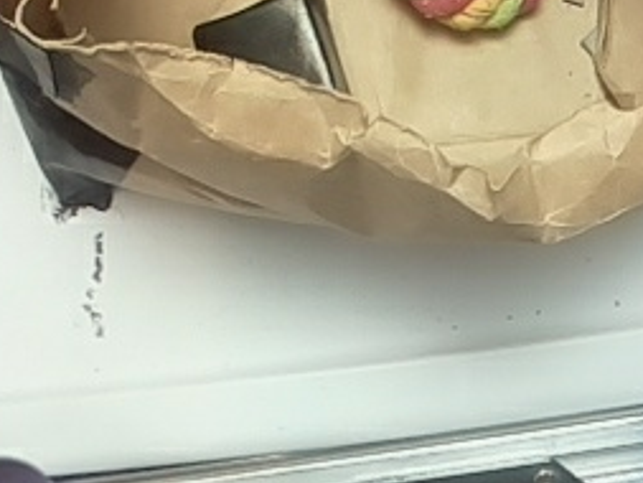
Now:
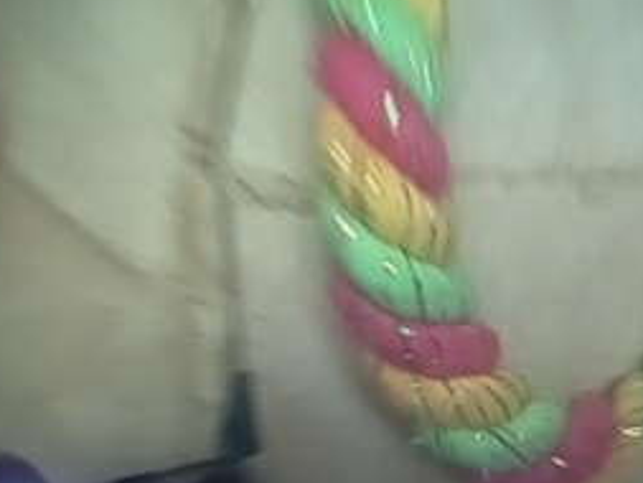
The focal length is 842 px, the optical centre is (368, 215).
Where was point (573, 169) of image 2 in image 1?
out of view
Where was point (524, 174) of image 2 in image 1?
out of view
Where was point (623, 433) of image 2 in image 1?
out of view
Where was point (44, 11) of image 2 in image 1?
out of view
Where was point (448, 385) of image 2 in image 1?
out of view
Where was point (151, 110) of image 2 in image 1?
out of view
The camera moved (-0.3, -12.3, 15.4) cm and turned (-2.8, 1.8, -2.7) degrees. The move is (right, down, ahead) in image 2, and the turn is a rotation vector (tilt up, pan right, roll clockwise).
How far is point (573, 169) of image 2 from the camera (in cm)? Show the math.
In image 1: out of view, so can't triangulate
Estimated depth ≈ 13.7 cm
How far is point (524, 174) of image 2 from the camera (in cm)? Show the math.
In image 1: out of view, so can't triangulate
Estimated depth ≈ 13.7 cm
